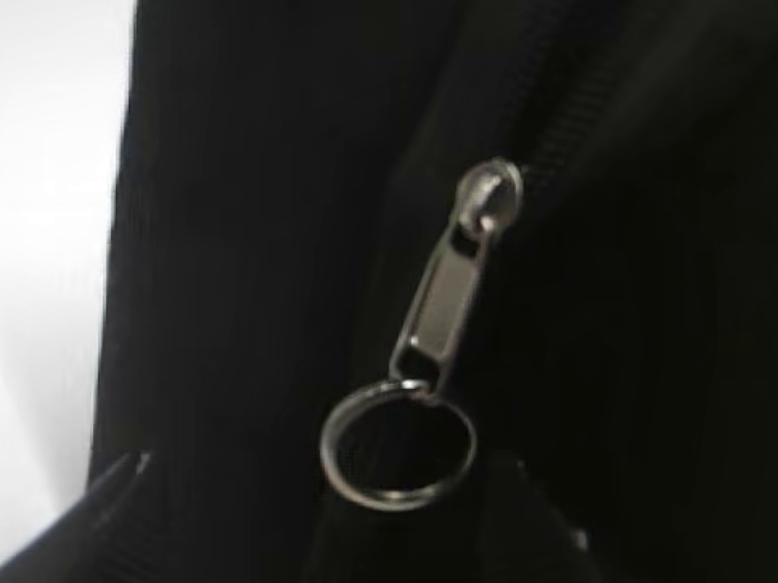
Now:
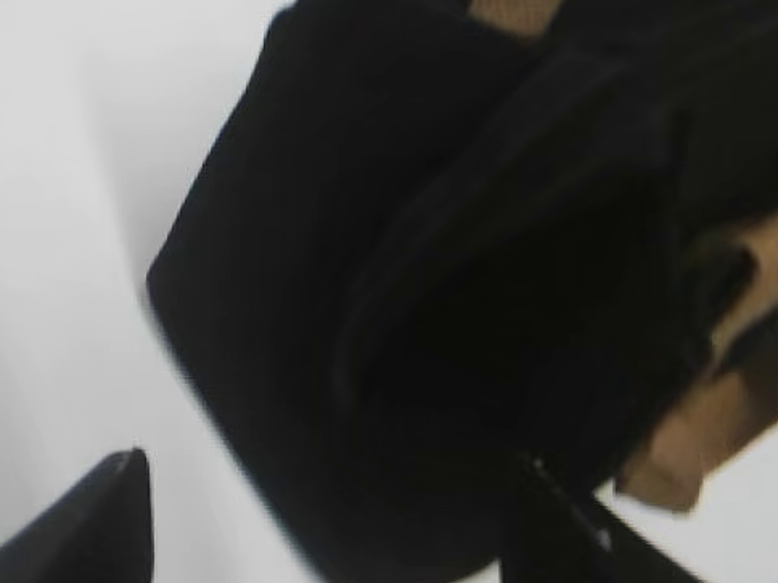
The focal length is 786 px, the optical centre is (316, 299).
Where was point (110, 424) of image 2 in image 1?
out of view
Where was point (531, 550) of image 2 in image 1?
on the gripper
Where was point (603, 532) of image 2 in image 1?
on the gripper
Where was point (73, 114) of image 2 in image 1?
out of view
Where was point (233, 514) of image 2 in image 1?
out of view
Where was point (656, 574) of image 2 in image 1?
on the gripper
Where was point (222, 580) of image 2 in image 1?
out of view
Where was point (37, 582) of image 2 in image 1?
on the gripper
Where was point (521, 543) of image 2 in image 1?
on the gripper
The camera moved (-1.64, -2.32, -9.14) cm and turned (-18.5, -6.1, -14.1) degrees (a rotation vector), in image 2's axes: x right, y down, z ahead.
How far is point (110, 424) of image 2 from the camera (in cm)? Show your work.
Match in image 1: out of view, so can't triangulate
Depth by eye ~ 23.8 cm
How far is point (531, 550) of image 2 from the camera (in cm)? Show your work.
Match in image 1: it moves with the camera, so can't triangulate
Depth by eye ~ 10.4 cm
